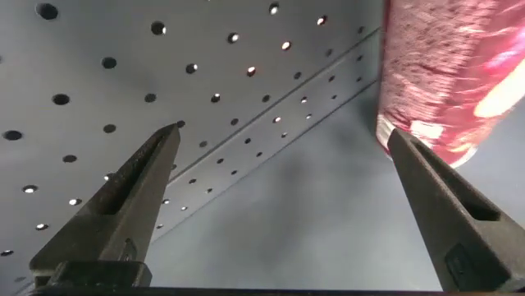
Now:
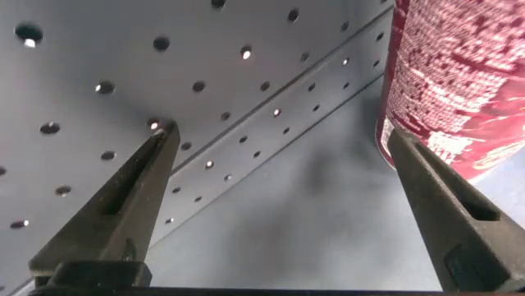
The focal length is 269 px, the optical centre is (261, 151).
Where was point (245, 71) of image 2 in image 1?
[251, 86]
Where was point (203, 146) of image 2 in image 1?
[215, 145]
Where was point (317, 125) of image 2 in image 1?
[310, 131]
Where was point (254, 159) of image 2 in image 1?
[257, 158]
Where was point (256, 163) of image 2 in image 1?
[259, 161]
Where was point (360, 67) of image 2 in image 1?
[345, 82]
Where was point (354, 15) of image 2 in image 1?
[337, 42]
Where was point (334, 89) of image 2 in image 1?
[323, 100]
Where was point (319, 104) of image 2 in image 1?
[311, 112]
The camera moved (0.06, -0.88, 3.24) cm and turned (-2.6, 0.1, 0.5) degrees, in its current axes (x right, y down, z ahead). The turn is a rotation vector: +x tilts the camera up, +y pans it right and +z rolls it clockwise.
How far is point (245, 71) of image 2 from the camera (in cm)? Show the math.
In image 1: (251, 86)
Lens distortion: small
Without the rotation = (251, 86) rotated by (2.6, -0.1, -0.5) degrees = (250, 73)
Shift in x = 250 - 245 = 5 px, too small to triangulate
Depth ≈ 12.0 cm
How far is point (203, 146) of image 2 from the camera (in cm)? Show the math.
In image 1: (215, 145)
Lens distortion: small
Without the rotation = (215, 145) rotated by (2.6, -0.1, -0.5) degrees = (214, 133)
Shift in y = 133 - 146 = -13 px
Pixels from centre = 133 - 151 = -18 px
Depth = (focal length * move down - pixels from centre * move ahead) / shift = (269 * (-0.88) - (-18) * 3.24) / (-13) = (-236.72 - (-58.32)) / (-13) = -178.4 / (-13) = 13.7 cm
